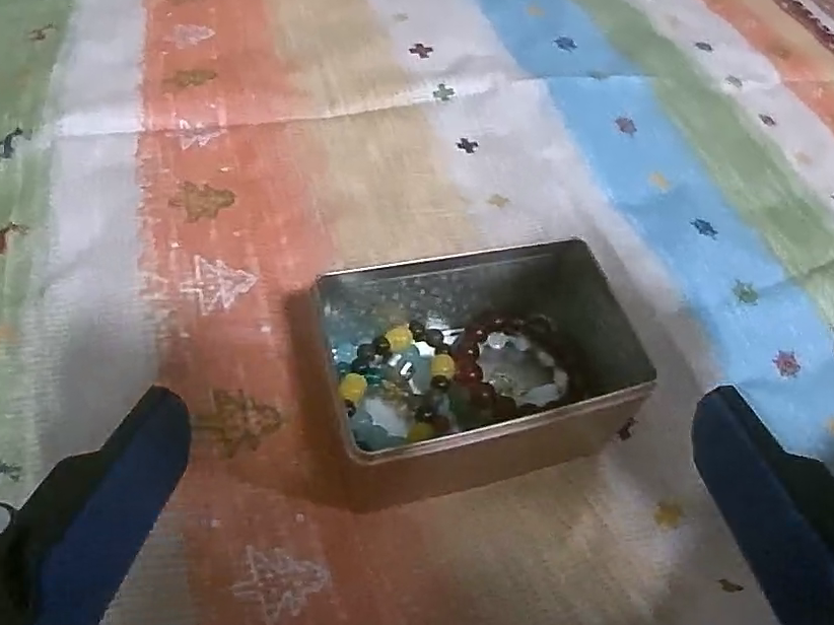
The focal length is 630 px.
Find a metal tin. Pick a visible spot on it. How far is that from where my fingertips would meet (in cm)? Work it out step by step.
Where the fingertips would meet: at (438, 384), depth ≈ 13.1 cm
Metal tin: at (537, 446), depth ≈ 26.7 cm
Ahead = object depth - fingertip depth = 26.7 - 13.1 = 13.6 cm
Right of the fingertips ≈ 4.4 cm
Down from the fingertips ≈ 6.7 cm
Total distance = √(ahead² + right² + down²) = √(13.6² + 4.4² + 6.7²) = 15.8 cm
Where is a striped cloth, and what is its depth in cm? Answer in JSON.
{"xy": [327, 81], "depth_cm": 47.5}
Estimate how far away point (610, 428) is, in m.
0.28
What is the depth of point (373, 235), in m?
0.38
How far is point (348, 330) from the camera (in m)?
0.31
